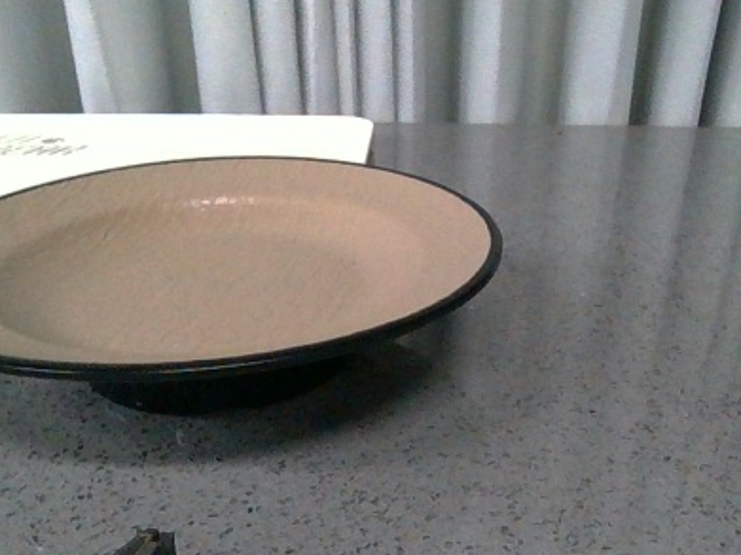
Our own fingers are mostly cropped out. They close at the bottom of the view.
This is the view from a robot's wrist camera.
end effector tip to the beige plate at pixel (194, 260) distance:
10.8 in
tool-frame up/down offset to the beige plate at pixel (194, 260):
down: 2.1 in
